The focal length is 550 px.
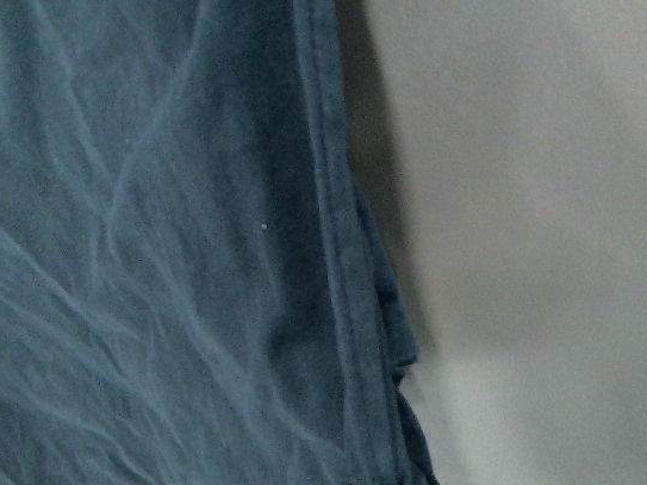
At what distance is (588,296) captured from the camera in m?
0.159

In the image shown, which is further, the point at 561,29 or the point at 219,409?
the point at 219,409

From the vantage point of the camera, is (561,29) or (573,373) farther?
(573,373)

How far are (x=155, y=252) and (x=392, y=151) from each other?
10.1cm

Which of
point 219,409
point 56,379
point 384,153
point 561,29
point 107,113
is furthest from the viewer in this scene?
point 56,379

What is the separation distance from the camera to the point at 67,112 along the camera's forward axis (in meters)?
0.215

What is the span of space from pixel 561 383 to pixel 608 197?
6.4 cm

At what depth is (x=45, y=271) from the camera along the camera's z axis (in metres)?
0.257

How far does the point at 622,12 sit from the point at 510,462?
0.149m

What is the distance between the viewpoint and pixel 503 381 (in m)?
0.182

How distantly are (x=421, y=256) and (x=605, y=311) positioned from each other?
5.7 centimetres

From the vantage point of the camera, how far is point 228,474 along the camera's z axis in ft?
0.773

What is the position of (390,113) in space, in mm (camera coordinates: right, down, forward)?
(20, -38, 162)

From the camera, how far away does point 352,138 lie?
169mm

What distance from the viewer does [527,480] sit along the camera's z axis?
194 millimetres

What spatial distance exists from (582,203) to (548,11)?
0.051 meters

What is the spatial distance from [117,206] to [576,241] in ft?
0.535

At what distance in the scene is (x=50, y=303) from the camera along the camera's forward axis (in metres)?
0.265

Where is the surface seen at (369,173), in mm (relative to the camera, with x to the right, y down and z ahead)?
(15, -22, 171)

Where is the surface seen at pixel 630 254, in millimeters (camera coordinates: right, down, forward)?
(85, 3, 149)

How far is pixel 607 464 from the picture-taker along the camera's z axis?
0.177 metres

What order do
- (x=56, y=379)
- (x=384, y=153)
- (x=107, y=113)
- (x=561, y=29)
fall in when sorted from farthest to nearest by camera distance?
(x=56, y=379) → (x=107, y=113) → (x=384, y=153) → (x=561, y=29)

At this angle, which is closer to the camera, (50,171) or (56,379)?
(50,171)
